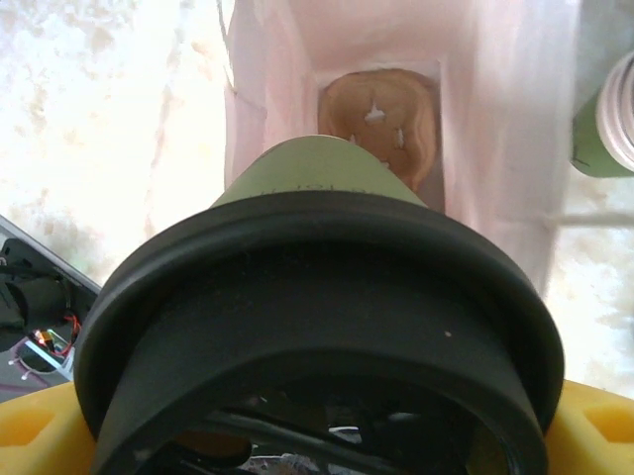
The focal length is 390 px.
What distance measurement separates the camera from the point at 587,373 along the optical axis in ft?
1.17

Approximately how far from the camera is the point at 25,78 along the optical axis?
0.49 m

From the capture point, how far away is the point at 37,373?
500 mm

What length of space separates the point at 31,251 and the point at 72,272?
2.33 inches

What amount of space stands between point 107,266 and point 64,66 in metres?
0.25

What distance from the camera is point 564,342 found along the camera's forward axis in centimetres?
36.2

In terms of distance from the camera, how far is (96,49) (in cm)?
46.4

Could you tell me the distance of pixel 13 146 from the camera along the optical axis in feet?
1.63

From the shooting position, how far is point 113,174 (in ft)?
1.53

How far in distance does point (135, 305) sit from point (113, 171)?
0.47m

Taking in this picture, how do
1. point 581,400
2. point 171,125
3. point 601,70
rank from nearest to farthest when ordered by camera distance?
1. point 581,400
2. point 601,70
3. point 171,125

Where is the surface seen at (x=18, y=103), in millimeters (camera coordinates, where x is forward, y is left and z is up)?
(494, 383, 177)

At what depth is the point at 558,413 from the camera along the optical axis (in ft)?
0.22

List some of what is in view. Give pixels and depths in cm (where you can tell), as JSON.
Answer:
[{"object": "paper bag", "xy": [505, 119]}, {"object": "black lid", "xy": [317, 287], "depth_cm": 5.3}, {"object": "takeout coffee", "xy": [319, 171], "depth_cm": 9.2}, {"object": "brown bun", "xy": [381, 119]}]

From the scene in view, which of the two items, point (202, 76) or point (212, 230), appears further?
point (202, 76)

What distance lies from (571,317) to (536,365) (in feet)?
1.17

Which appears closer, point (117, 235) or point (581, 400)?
point (581, 400)

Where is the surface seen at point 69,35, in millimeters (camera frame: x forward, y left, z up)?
(472, 303, 253)
